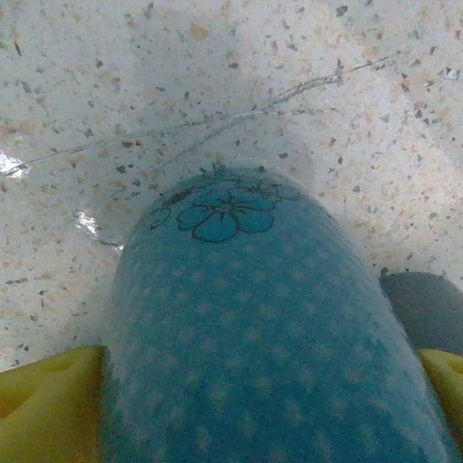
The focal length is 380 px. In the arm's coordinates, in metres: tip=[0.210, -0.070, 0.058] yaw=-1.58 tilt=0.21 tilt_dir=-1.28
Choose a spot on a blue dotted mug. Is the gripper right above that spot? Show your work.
Blue dotted mug: at (255, 328)
Going straight down, the gripper lands at: (232, 269)
Error right in the image ≈ -0.005 m, ignoring height (the point only appears right of the landing spot because of the viewpoint)
Error up in the image ≈ 0.028 m, ignoring height (the point only appears below the landing spot because of the viewpoint)
Image right, in the arm's axes = (cos(yaw), sin(yaw)) = (cos(-1.58), sin(-1.58)) = (-0.009, -1.000)
Image up, in the arm's axes = (-sin(yaw), cos(yaw)) = (1.000, -0.009)
Move = error right × image right + error up × image up = -0.005 × (-0.009, -1.000) + 0.028 × (1.000, -0.009) = (0.028, 0.005) m
Target = tip + move = (0.210, -0.070) + (0.028, 0.005) = (0.238, -0.065) m
Distance to move = √(0.028² + 0.005²) = 0.028 m
Lined up (within 0.02 m)? 0.028 ≥ 0.02, so no
